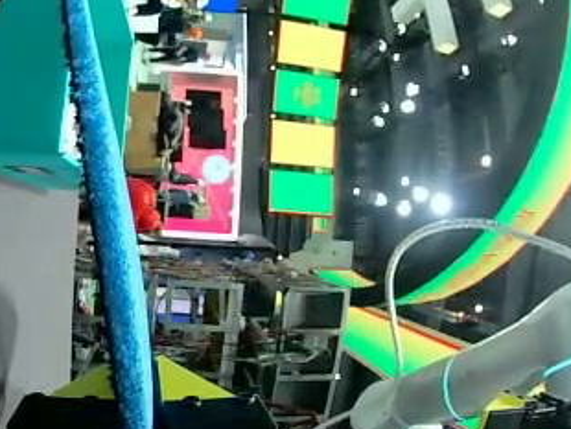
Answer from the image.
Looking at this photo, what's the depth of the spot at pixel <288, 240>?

Close to 7.10m.

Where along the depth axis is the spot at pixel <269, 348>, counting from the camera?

Estimated at 2.53m.

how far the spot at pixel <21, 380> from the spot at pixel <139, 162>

I get 2.84m.

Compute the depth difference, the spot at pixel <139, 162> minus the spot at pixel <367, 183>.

Depth difference is -4.08m.

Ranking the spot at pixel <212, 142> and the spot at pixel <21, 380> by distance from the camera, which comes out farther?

the spot at pixel <212, 142>

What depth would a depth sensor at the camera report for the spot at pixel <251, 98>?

That's 6.69m.

